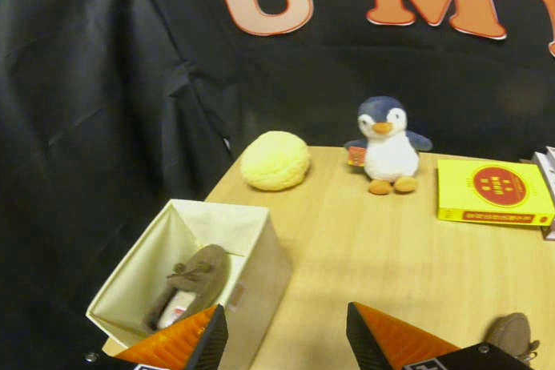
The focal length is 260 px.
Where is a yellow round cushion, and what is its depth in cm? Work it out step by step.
Position in the image: (275, 157)
Edges: (241, 160), (310, 160)
Apparent size = 310 - 241 = 69 px
Physical size ≈ 16.0 cm
Depth = focal length * physical size / apparent size = 260 * 16.0 / 69 = 60.3 cm
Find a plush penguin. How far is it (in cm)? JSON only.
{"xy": [389, 142], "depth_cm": 49.4}
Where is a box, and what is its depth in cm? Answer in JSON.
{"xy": [492, 191], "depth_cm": 40.4}
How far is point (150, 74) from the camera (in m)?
0.774
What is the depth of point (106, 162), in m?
0.721
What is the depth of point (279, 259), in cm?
39.6
